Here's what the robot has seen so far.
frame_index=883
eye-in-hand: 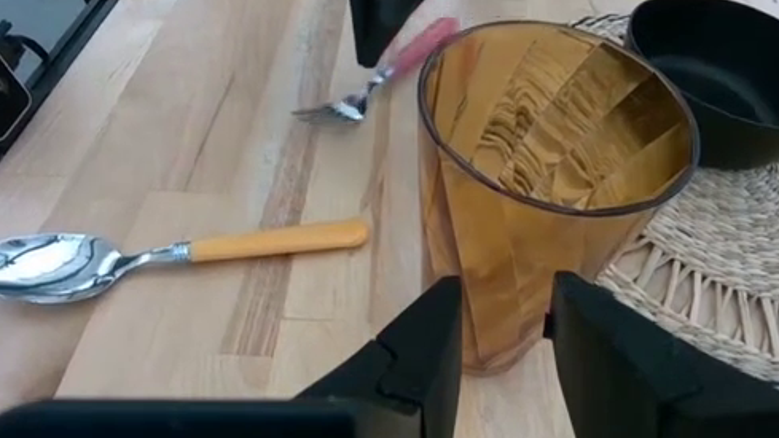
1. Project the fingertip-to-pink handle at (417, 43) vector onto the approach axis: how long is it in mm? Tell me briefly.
That'd be 357 mm.
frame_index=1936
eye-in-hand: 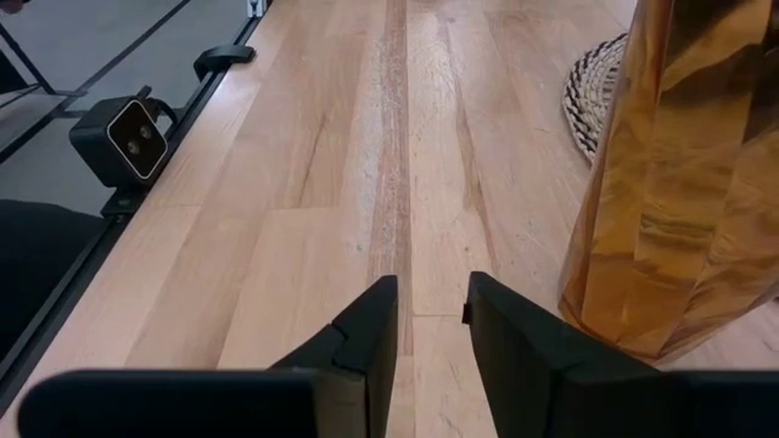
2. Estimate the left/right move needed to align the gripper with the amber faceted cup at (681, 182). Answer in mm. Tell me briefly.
Close to 78 mm to the right.
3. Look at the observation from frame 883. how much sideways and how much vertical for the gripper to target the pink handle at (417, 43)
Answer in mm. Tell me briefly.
Jog 39 mm to the left and 31 mm up.
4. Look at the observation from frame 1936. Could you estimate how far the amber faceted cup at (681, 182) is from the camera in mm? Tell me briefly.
Close to 119 mm.
